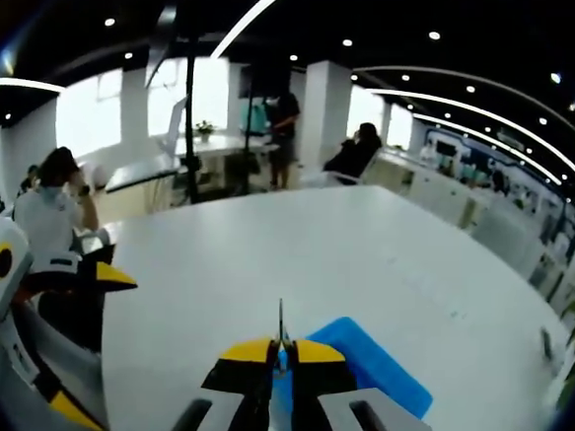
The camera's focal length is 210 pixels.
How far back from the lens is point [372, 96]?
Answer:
14.4 ft.
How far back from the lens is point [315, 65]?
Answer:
10.9 ft.
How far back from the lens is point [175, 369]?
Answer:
0.6 ft.
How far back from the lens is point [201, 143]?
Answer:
7.8 ft.
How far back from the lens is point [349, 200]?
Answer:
2.6 ft.
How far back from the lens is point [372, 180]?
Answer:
10.9 ft.
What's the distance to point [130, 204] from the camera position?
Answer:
7.8 ft.
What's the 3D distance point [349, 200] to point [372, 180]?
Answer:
9.4 ft.
